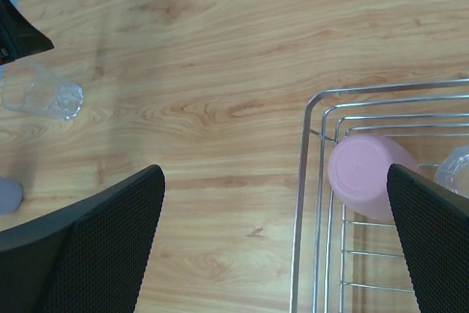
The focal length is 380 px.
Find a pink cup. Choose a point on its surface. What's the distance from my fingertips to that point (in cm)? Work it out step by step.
Where the fingertips would meet: at (275, 172), depth ~ 14.9 cm
Pink cup: at (361, 160), depth ~ 28.8 cm
Ahead = object depth - fingertip depth = 28.8 - 14.9 = 13.9 cm
Right of the fingertips ~ 6.5 cm
Down from the fingertips ~ 1.0 cm
Straight-line distance = sqrt(ahead**2 + right**2 + down**2) = sqrt(13.9**2 + 6.5**2 + 1.0**2) = 15.4 cm
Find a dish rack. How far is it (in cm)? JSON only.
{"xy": [352, 305], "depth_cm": 38.6}
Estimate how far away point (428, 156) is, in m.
0.394
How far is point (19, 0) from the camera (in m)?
0.804
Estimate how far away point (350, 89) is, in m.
0.328
